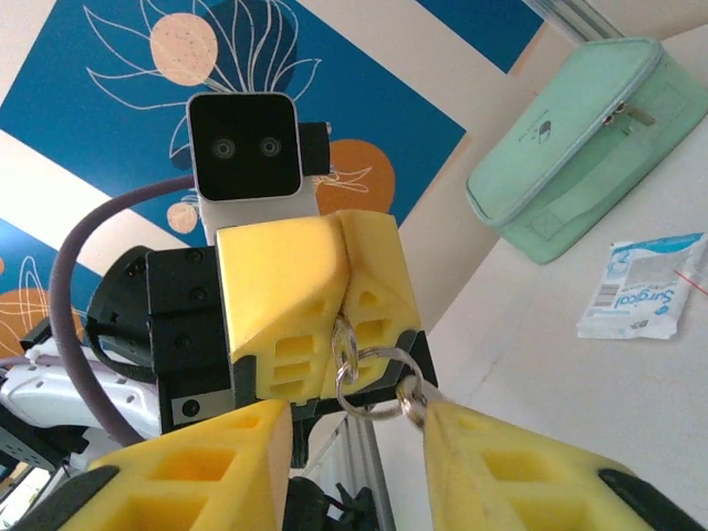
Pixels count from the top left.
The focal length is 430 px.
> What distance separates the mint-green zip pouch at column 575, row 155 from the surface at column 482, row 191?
6.3 in
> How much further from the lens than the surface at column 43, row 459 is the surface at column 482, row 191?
9.1 in
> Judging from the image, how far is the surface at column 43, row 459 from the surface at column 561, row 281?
21.4 in
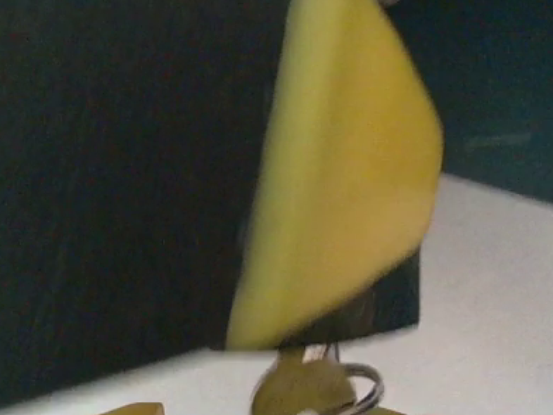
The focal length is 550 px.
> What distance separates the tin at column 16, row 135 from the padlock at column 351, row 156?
1.1 in
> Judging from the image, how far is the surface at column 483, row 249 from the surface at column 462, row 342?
1.3 in
